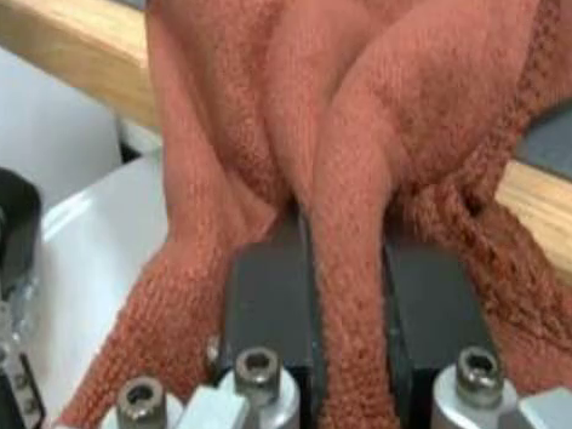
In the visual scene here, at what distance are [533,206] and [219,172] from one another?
7.4cm

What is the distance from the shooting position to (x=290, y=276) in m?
0.105

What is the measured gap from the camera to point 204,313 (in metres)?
0.118

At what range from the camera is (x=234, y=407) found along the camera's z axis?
75 mm

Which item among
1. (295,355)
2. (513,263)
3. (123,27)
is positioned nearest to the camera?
(295,355)

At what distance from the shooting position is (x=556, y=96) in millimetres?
162

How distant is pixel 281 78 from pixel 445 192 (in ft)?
0.139

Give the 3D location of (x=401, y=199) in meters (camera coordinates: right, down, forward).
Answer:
(0.025, -0.003, 0.130)

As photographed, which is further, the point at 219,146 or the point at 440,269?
the point at 219,146

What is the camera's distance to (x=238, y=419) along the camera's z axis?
0.241ft

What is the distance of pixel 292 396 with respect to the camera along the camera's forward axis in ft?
0.280

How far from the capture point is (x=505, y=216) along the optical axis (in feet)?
0.429

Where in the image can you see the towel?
(356, 57)

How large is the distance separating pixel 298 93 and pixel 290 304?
0.159ft

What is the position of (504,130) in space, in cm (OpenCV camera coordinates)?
(5.3, -1.5, 14.4)

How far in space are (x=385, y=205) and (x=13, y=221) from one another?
19.0 cm

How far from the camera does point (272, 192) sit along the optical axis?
0.135m

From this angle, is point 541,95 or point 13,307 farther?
point 13,307
